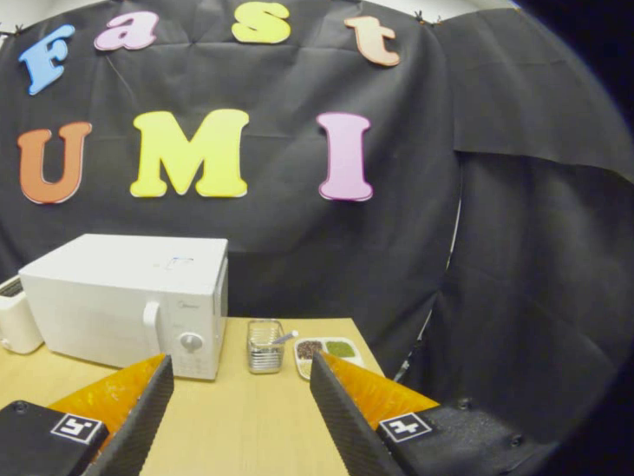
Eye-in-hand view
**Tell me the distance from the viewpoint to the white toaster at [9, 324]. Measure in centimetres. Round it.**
Its depth is about 28 centimetres.

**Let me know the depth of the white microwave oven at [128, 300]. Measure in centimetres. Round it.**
38 centimetres or so.

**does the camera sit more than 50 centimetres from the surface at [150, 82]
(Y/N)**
Y.

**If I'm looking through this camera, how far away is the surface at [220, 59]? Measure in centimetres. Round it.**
Roughly 69 centimetres.

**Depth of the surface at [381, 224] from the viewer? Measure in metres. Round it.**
I'd say 0.92 metres.

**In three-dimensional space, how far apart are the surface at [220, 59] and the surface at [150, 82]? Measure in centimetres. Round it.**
Roughly 24 centimetres.

